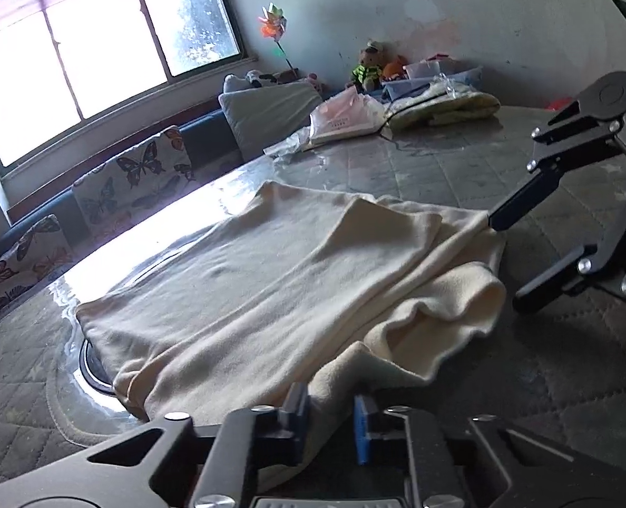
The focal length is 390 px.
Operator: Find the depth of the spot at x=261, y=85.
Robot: Around 217.3 cm
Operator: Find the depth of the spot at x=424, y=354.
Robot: Around 17.4 cm
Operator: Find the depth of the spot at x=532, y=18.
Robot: Around 127.3 cm
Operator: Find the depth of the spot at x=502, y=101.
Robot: Around 162.3 cm
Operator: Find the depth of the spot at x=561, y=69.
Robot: Around 130.6 cm
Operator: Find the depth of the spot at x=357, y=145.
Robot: Around 60.9 cm
